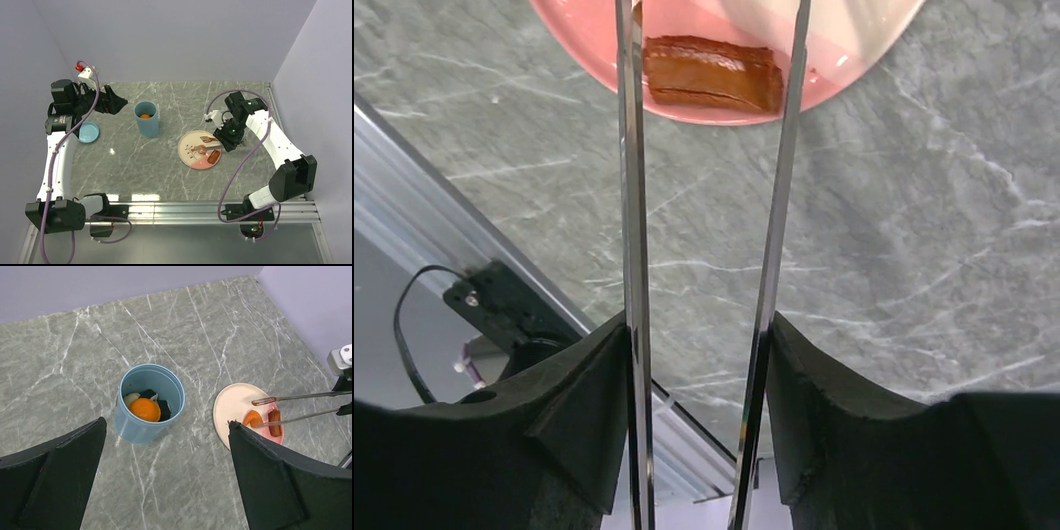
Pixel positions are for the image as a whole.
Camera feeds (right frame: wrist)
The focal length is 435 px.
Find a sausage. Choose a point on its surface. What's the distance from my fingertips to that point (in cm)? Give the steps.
Where the fingertips would meet: pixel (699, 316), depth: about 14.9 cm
Sausage: pixel (713, 75), depth: about 22.4 cm
Ahead = object depth - fingertip depth = 22.4 - 14.9 = 7.5 cm
Right of the fingertips: about 0.4 cm
Down from the fingertips: about -11.5 cm
Distance = sqrt(ahead^2 + right^2 + down^2) = sqrt(7.5^2 + 0.4^2 + (-11.5)^2) = 13.7 cm
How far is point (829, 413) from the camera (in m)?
0.07
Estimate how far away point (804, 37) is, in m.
0.22
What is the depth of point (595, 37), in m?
0.23
